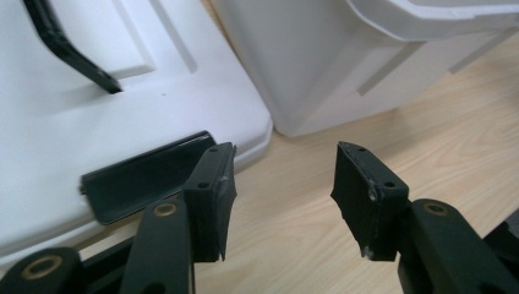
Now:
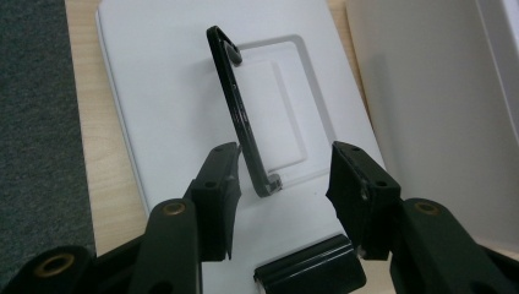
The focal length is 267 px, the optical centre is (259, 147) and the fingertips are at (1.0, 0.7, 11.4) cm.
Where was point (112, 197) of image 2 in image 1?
out of view
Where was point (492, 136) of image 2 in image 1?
out of view
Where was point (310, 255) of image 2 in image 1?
[157, 151]
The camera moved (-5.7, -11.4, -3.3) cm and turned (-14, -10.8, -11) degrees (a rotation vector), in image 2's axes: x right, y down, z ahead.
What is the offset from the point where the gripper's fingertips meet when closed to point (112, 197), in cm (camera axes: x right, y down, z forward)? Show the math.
In image 1: out of view, so can't triangulate
Depth ≈ 19.0 cm
Right of the camera = (x − centre x) × depth / focal length = (112 − 259) × 19.0 / 267 = -10.5 cm
Down from the camera = (y − centre y) × depth / focal length = (197 − 147) × 19.0 / 267 = 3.6 cm
From the fingertips = (right, down, depth) − fingertips = (-10.5, 3.6, 19.0) − (1.0, 0.7, 11.4) = (-11.5, 2.9, 7.6) cm
Is that point where the fingertips would close? no
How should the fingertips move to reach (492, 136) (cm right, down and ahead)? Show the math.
In image 1: out of view, so can't triangulate
Depth ≈ 13.5 cm
Right of the camera = (x − centre x) × depth / focal length = (492 − 259) × 13.5 / 267 = 11.8 cm
Down from the camera = (y − centre y) × depth / focal length = (136 − 147) × 13.5 / 267 = -0.6 cm
From the fingertips = (right, down, depth) − fingertips = (11.8, -0.6, 13.5) − (1.0, 0.7, 11.4) = (10.8, -1.3, 2.1) cm
Is that point where the fingertips would close? no
